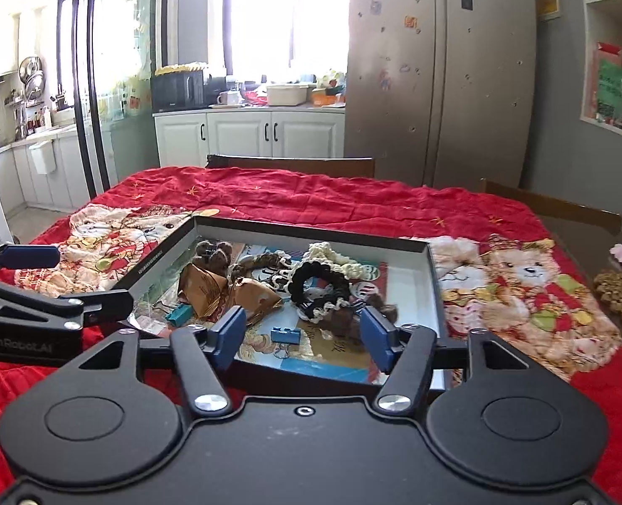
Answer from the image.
<question>Looking at this photo, what's the depth of point (x=71, y=178)?</question>
<answer>about 6.7 ft</answer>
<question>Tell me which of point (x=516, y=327) and point (x=134, y=58) is more distant from the lens.</question>
<answer>point (x=134, y=58)</answer>
<question>What is the distance between point (x=71, y=178) and point (x=270, y=22), measured point to point?</question>
<answer>about 6.8 ft</answer>
<question>Distance of point (x=284, y=155) from the lens?</question>
<answer>about 6.0 ft</answer>
<question>Determine whether point (x=270, y=22) is positioned at a distance of less than 10 ft from the camera.</question>
<answer>yes</answer>
